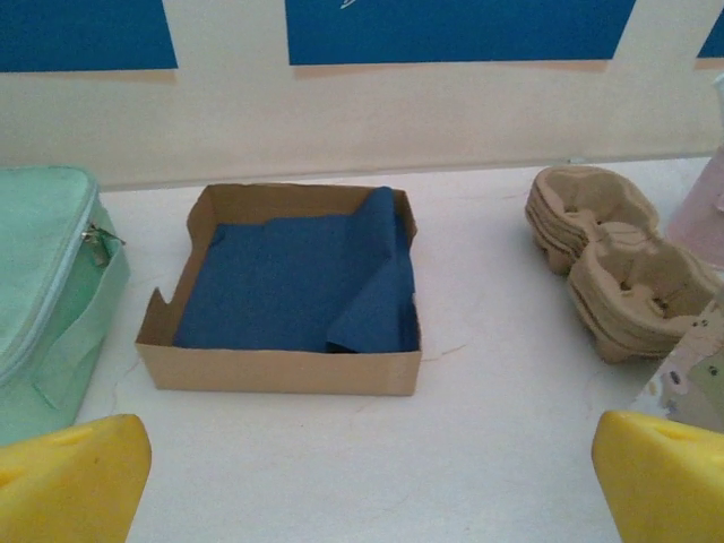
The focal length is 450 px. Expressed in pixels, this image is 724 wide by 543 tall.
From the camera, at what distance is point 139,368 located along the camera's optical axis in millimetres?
362

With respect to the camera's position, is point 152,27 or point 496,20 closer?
point 152,27

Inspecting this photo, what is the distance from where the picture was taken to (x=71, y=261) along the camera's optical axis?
1.081ft

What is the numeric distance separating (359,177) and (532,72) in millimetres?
260

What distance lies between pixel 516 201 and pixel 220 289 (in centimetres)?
36.7

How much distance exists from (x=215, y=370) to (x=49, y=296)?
0.398ft

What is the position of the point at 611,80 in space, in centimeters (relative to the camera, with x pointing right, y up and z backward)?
(33.6, 25.7, -59.5)

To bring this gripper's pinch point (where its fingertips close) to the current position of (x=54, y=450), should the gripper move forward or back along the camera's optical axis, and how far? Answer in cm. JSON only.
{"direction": "back", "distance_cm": 1.9}

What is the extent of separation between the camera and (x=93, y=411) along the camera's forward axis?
0.33 metres

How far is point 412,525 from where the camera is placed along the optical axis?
0.28m

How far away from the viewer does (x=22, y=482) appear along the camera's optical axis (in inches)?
2.59

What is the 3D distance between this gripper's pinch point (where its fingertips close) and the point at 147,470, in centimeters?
4.9

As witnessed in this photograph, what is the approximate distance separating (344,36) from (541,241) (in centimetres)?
31.4

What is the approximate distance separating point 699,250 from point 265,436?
0.48 metres

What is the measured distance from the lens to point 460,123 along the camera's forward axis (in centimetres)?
60.3

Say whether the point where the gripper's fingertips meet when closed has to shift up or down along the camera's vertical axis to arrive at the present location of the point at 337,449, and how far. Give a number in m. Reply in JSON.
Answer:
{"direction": "down", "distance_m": 0.094}

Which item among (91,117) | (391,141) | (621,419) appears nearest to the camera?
(621,419)

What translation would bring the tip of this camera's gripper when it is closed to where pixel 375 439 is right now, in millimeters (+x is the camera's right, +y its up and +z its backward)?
(7, -89, -232)

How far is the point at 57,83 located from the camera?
48.3 centimetres

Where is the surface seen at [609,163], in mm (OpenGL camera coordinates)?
(351, 153, -629)

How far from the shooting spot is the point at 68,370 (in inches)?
12.36

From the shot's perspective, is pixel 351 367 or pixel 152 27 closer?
pixel 351 367

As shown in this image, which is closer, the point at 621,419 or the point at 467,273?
the point at 621,419

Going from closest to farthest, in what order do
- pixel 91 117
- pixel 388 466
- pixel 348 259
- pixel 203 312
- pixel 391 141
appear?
pixel 388 466, pixel 203 312, pixel 348 259, pixel 91 117, pixel 391 141

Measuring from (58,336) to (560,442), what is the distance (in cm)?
36.8

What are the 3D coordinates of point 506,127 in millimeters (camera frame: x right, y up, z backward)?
(200, 200, -618)

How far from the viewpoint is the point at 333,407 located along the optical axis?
34.3 centimetres
